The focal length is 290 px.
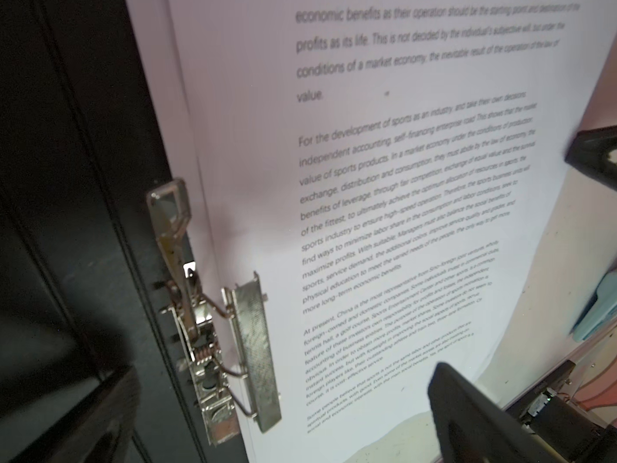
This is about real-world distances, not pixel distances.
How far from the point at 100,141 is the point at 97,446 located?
78 millimetres

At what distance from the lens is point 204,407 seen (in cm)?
12.8

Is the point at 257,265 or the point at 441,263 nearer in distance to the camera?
the point at 257,265

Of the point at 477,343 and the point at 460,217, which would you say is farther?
the point at 477,343

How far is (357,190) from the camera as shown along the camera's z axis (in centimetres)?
12.0

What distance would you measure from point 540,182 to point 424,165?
0.378 ft

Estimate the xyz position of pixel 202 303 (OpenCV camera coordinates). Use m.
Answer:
(-0.039, 0.024, 0.103)

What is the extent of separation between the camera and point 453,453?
0.294 ft

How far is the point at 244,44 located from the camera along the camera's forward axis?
7.6 centimetres

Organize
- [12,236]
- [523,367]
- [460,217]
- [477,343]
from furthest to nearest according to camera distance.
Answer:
[523,367], [477,343], [460,217], [12,236]

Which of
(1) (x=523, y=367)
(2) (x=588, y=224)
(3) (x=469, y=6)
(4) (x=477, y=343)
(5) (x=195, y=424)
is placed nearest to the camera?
(3) (x=469, y=6)

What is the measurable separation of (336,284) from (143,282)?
0.08m

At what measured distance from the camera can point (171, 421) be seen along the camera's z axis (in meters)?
0.12

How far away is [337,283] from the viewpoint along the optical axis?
5.44 inches

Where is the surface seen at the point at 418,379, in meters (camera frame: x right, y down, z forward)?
(0.081, 0.103, 0.235)

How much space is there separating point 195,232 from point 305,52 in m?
0.06

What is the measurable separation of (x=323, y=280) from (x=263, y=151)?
0.207 ft

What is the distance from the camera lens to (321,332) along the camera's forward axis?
0.15 metres

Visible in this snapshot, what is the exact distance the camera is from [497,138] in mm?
153

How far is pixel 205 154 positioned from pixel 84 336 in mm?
66

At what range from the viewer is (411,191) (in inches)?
5.38

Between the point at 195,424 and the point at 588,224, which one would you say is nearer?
the point at 195,424

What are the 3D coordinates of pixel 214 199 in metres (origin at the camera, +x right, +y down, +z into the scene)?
(-0.030, -0.010, 0.090)
